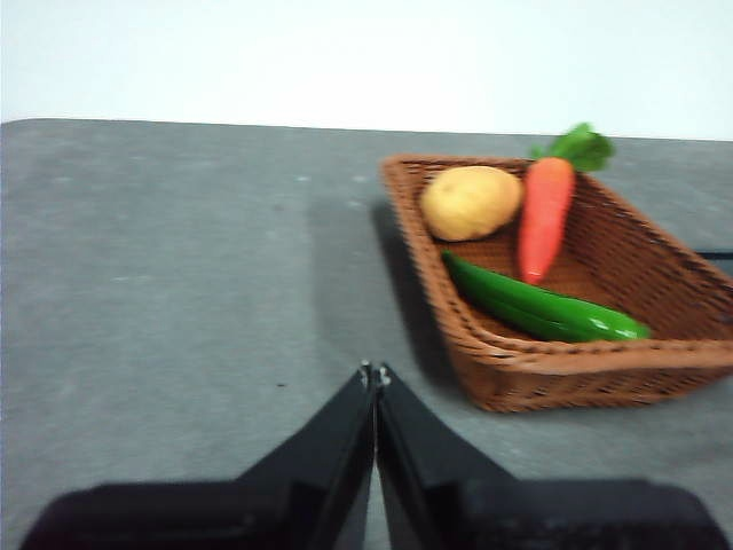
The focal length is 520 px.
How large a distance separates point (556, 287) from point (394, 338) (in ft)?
0.46

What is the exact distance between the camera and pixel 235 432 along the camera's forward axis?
26.9cm

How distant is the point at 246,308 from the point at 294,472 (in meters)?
0.29

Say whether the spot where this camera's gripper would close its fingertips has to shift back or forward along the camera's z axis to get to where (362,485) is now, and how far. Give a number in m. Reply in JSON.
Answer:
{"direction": "back", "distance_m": 0.023}

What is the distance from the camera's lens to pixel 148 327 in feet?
1.09

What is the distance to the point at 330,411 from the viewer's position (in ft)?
0.33

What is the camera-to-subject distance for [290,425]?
0.28m

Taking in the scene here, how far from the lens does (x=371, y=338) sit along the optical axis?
0.34m

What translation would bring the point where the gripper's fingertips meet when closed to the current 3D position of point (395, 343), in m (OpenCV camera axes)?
(0.014, 0.018, 0.210)

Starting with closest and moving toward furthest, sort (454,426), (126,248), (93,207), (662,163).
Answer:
(454,426) → (126,248) → (93,207) → (662,163)

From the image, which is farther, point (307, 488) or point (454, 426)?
point (454, 426)

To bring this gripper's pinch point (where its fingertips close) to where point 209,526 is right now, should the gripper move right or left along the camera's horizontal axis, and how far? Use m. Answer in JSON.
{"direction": "left", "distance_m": 0.016}

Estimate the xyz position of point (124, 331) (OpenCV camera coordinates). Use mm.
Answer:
(-157, 35, 328)

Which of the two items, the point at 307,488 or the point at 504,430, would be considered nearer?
the point at 307,488

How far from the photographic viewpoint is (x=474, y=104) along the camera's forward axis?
78.4 cm

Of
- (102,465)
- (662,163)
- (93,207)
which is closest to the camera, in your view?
(102,465)

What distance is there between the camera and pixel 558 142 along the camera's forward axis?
0.47 meters

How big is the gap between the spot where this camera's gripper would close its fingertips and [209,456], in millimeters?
159

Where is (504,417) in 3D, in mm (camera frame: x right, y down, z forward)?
(73, 80, 295)

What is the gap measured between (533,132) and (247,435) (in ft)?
2.34

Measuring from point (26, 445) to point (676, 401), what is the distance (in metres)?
0.36

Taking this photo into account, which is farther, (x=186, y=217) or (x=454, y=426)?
(x=186, y=217)

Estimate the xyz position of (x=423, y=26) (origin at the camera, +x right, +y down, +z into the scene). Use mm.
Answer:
(65, -340, 713)

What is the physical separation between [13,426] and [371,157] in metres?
0.49

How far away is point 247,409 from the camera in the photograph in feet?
0.93

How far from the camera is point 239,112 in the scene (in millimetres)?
725

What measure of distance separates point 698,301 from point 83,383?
1.213 ft
